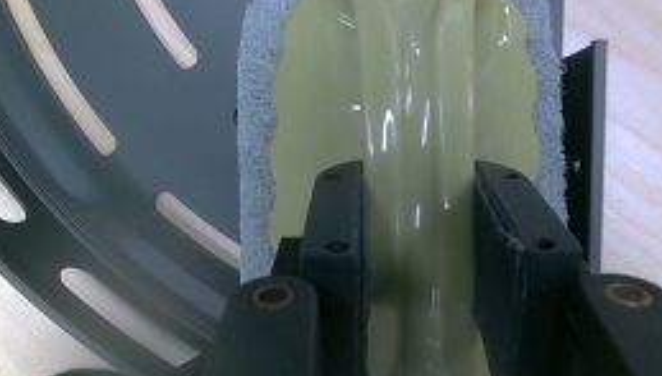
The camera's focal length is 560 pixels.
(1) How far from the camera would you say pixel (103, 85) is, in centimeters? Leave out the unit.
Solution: 19
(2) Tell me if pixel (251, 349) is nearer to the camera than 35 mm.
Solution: No.
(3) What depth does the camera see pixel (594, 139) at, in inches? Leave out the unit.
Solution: 5
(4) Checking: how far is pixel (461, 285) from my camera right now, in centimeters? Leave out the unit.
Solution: 9
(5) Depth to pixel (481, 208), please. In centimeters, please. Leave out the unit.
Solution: 9
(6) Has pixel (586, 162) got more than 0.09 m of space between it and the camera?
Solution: Yes.
